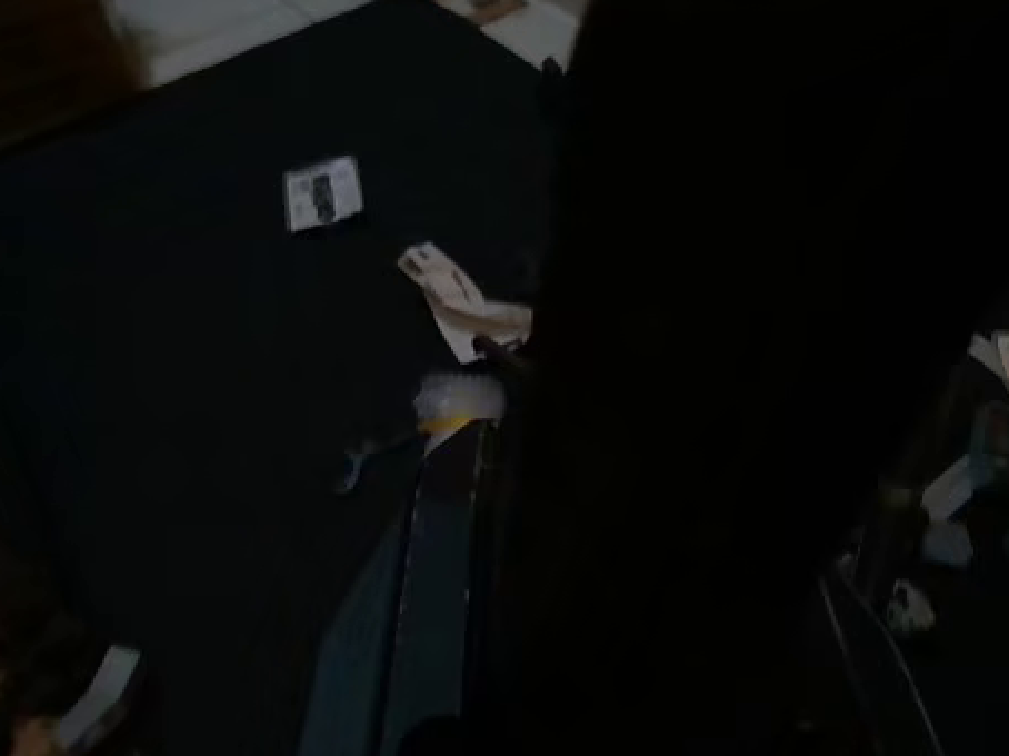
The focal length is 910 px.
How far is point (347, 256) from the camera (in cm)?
113.4
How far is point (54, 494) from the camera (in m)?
0.928
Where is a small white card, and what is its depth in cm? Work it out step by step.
Position in the image: (323, 192)
Opposite edges: (285, 203), (359, 185)
Apparent size = √((359 − 285)² + (203 − 185)²) = 76 px
True size ≈ 10.0 cm
Depth = focal length × true size / apparent size = 910 × 10.0 / 76 = 119.7 cm
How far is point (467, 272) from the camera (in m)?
1.097
